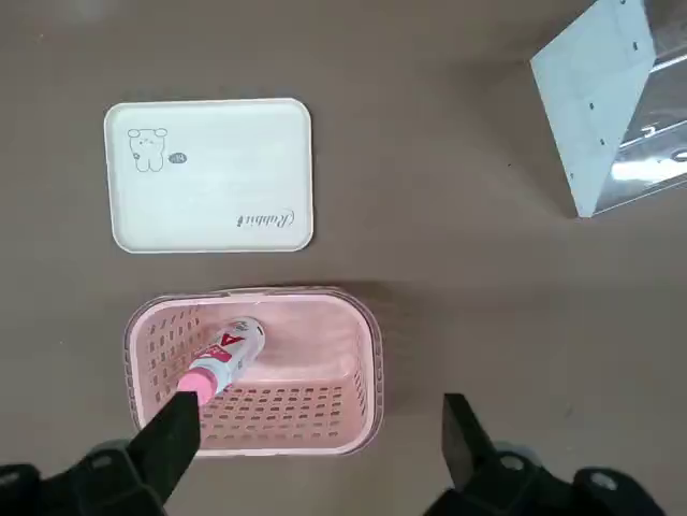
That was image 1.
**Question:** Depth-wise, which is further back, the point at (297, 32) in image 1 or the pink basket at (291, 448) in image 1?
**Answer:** The point at (297, 32) in image 1.

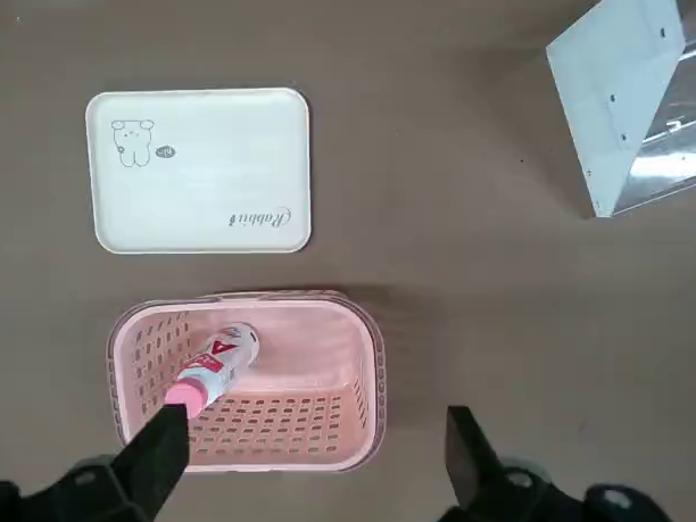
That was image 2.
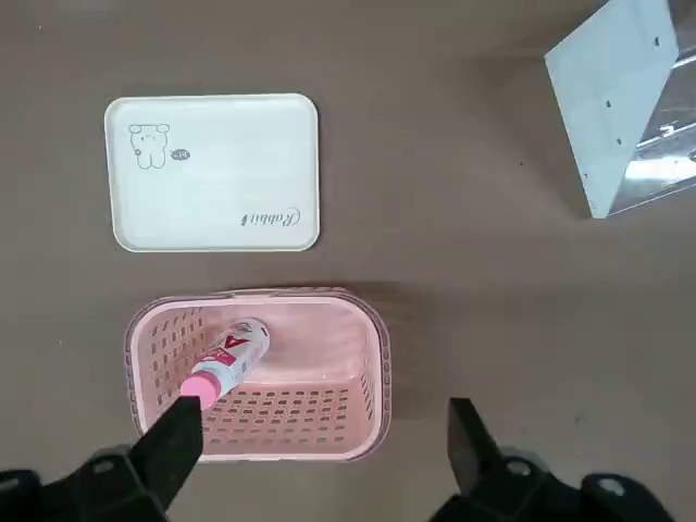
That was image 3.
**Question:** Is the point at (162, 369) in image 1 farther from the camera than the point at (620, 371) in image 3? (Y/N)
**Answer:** N.

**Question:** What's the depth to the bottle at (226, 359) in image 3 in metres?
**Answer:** 0.493 metres.

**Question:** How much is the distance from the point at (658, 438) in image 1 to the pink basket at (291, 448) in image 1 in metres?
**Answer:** 0.573 metres.

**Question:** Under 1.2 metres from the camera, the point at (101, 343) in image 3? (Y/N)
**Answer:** Y.

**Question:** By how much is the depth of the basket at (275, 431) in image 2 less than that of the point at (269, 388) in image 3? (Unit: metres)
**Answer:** 0.086 metres.

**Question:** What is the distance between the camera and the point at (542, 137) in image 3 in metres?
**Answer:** 0.588 metres.

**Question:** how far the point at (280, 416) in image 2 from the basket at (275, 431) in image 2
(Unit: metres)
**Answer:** 0.033 metres.

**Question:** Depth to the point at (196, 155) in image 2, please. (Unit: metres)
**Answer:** 0.609 metres.

